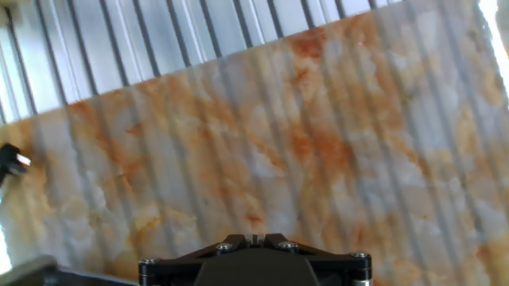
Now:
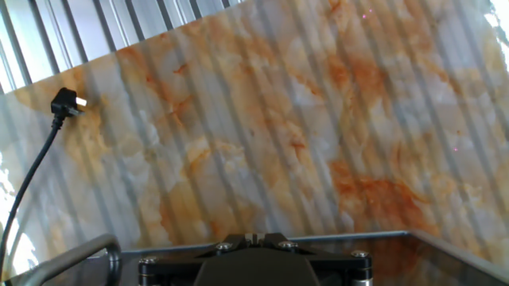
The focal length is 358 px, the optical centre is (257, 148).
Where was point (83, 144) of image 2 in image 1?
[25, 203]
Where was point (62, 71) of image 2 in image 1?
[8, 122]
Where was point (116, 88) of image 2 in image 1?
[64, 145]
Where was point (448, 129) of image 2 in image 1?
[413, 212]
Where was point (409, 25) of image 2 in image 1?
[378, 100]
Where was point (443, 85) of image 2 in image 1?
[411, 166]
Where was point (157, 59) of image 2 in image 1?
[110, 117]
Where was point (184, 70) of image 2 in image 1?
[138, 130]
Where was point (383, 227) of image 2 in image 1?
out of view
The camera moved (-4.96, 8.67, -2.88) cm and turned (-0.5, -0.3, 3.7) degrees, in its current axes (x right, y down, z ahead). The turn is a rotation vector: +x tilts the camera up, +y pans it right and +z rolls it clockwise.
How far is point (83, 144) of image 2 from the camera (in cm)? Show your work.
In image 1: (25, 203)
Lens distortion: small
Corrected for the turn = (25, 203) rotated by (0.5, 0.3, -3.7) degrees = (32, 214)
Shift in y = 214 - 144 = 70 px
Pixels from centre = 214 - 148 = 66 px
Depth = (focal length * move down - pixels from centre * move ahead) / shift = (358 * 8.67 - 66 * (-2.88)) / 70 = (3103.86 - (-190.08)) / 70 = 3293.94 / 70 = 47.1 cm
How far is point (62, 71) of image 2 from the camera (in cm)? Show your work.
In image 1: (8, 122)
Lens distortion: small
Corrected for the turn = (8, 122) rotated by (0.5, 0.3, -3.7) degrees = (9, 135)
Shift in y = 135 - 71 = 64 px
Pixels from centre = 135 - 148 = -13 px
Depth = (focal length * move down - pixels from centre * move ahead) / shift = (358 * 8.67 - (-13) * (-2.88)) / 64 = (3103.86 - 37.44) / 64 = 3066.42 / 64 = 47.9 cm
